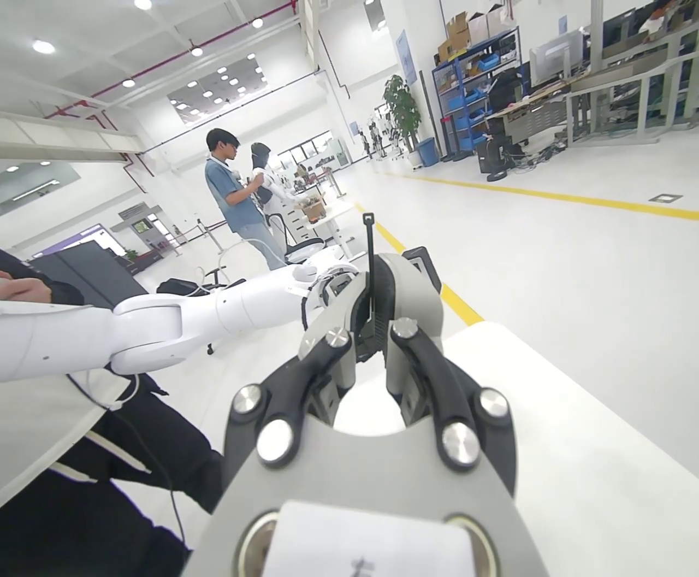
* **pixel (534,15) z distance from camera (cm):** 394.7
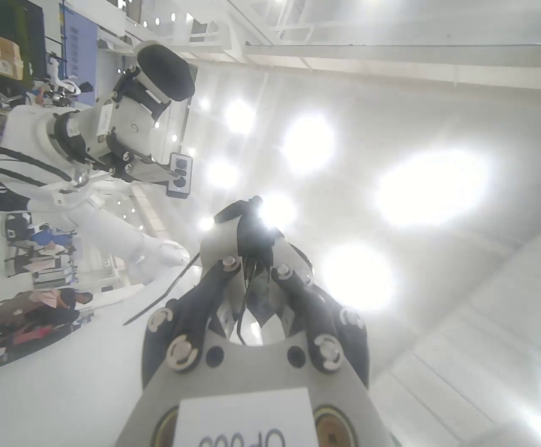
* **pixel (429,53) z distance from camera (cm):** 268.9
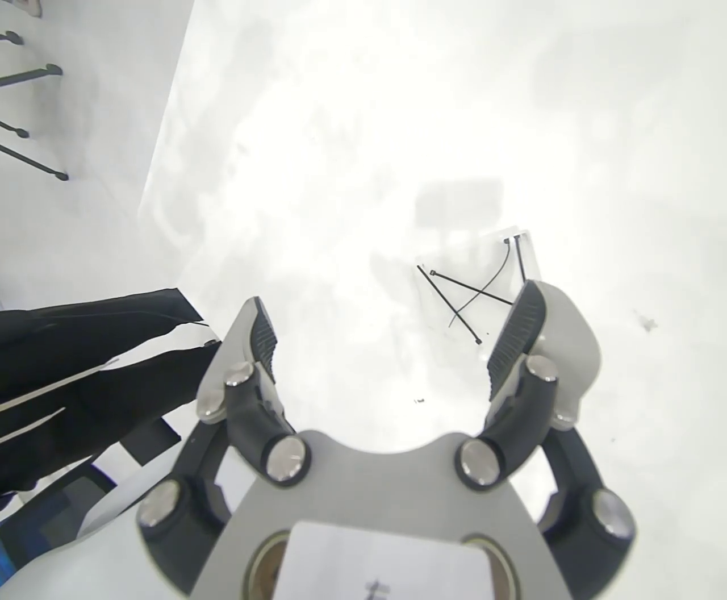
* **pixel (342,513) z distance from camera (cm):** 5.1
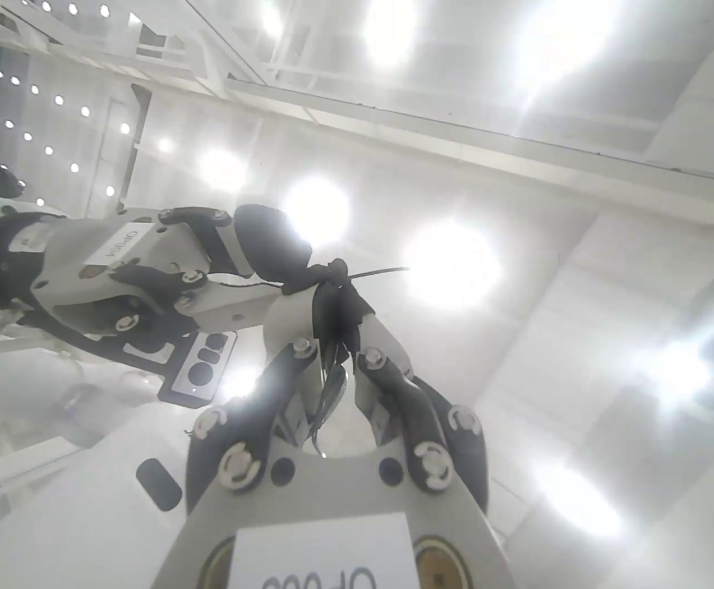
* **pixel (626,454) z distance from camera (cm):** 340.9
